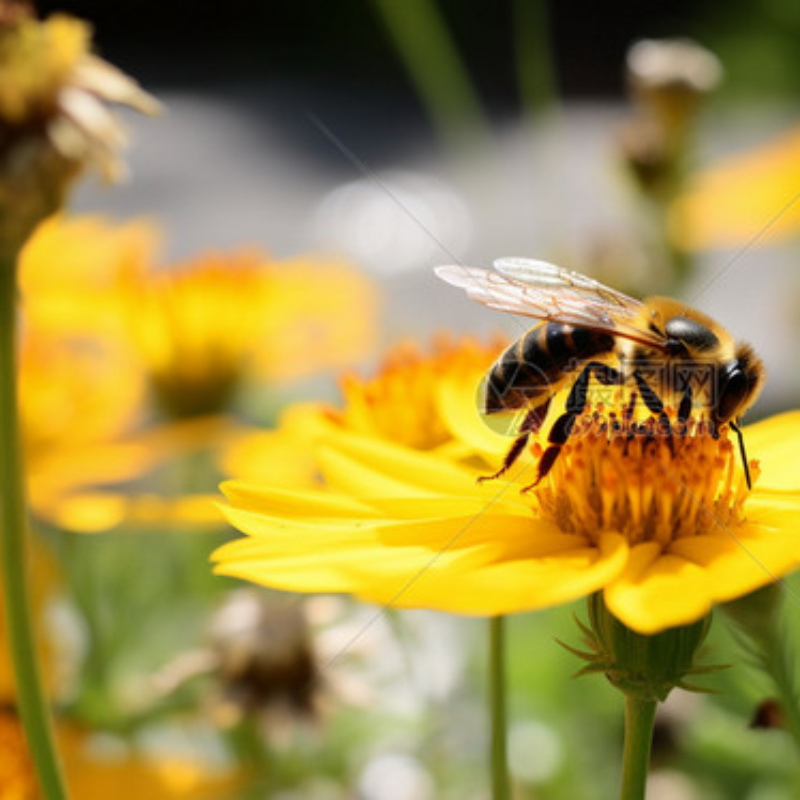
The depth at the honeybee is 117 mm.
